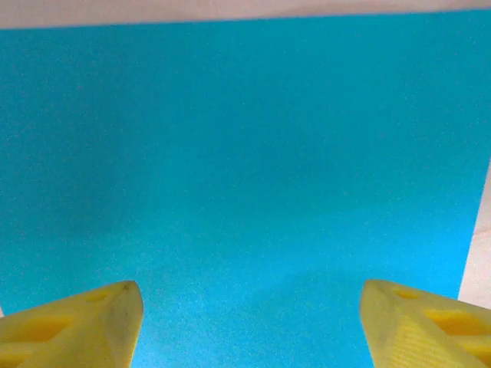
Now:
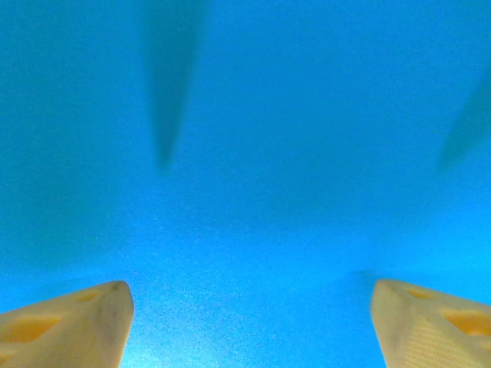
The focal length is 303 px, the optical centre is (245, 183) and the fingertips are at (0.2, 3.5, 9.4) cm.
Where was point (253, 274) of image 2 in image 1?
[254, 272]
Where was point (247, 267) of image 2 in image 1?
[248, 265]
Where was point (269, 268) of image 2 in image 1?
[267, 266]
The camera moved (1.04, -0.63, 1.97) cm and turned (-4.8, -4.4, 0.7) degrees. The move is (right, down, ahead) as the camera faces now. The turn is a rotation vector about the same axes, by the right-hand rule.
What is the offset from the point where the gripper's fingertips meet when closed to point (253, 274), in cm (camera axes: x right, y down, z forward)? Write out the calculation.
Same point in image 1: (254, 272)
Lens distortion: small
Without the rotation = (254, 272) rotated by (4.8, 4.4, -0.7) degrees = (278, 245)
Disparity in y = 245 - 274 = -29 px
Pixels from centre = 245 - 183 = 62 px
Depth = (focal length * move down - pixels from centre * move ahead) / disparity = (303 * (-0.63) - 62 * 1.97) / (-29) = (-190.89 - 122.14) / (-29) = -313.03 / (-29) = 10.8 cm
Right of the camera = (x - centre x) * depth / focal length = (253 - 245) * 10.8 / 303 = 0.3 cm
Down from the camera = (y - centre y) * depth / focal length = (274 - 183) * 10.8 / 303 = 3.2 cm
From the fingertips = (right, down, depth) - fingertips = (0.3, 3.2, 10.8) - (0.2, 3.5, 9.4) = (0.1, -0.3, 1.4) cm
Between the fingers? maybe
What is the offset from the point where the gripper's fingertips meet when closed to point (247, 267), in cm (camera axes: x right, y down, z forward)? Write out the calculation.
Same point in image 1: (248, 265)
Lens distortion: small
Without the rotation = (248, 265) rotated by (4.8, 4.4, -0.7) degrees = (272, 238)
Disparity in y = 238 - 267 = -29 px
Pixels from centre = 238 - 183 = 55 px
Depth = (focal length * move down - pixels from centre * move ahead) / disparity = (303 * (-0.63) - 55 * 1.97) / (-29) = (-190.89 - 108.35) / (-29) = -299.24 / (-29) = 10.3 cm
Right of the camera = (x - centre x) * depth / focal length = (247 - 245) * 10.3 / 303 = 0.1 cm
Down from the camera = (y - centre y) * depth / focal length = (267 - 183) * 10.3 / 303 = 2.9 cm
From the fingertips = (right, down, depth) - fingertips = (0.1, 2.9, 10.3) - (0.2, 3.5, 9.4) = (-0.1, -0.6, 0.9) cm
Between the fingers? maybe
